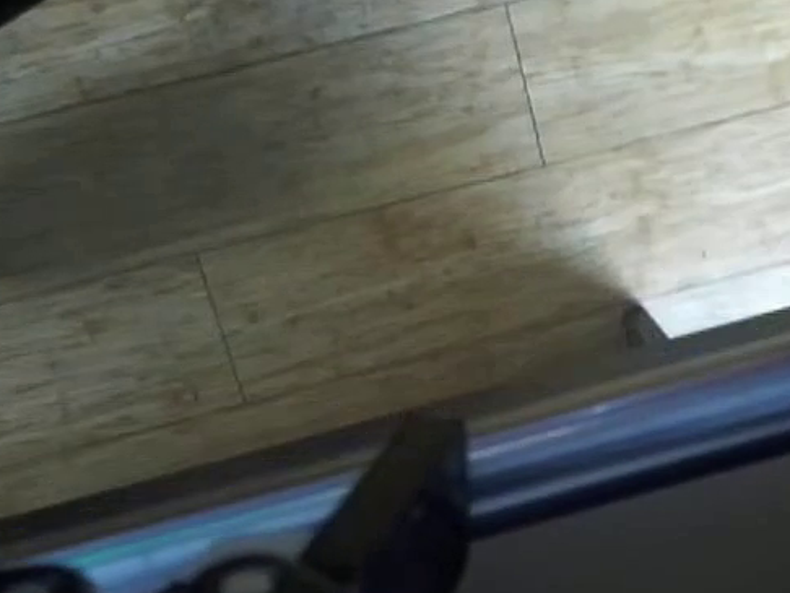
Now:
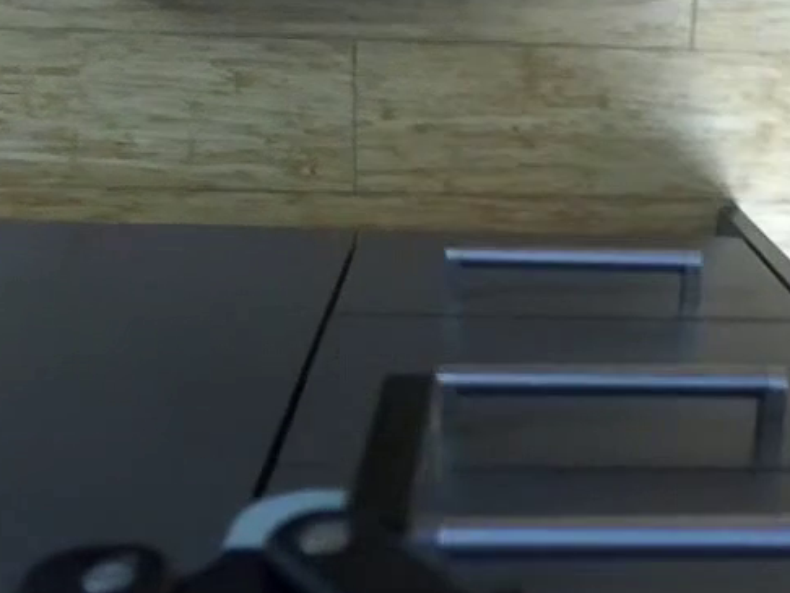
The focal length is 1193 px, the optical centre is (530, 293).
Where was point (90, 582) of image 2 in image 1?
on the gripper
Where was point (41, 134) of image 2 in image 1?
out of view
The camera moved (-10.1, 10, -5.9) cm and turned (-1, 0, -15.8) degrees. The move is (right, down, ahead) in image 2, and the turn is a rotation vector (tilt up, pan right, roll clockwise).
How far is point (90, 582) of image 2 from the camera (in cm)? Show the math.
Match in image 1: it moves with the camera, so can't triangulate
Estimated depth: about 10.5 cm
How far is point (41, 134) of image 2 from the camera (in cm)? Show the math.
Match in image 1: out of view, so can't triangulate
Estimated depth: about 106.9 cm
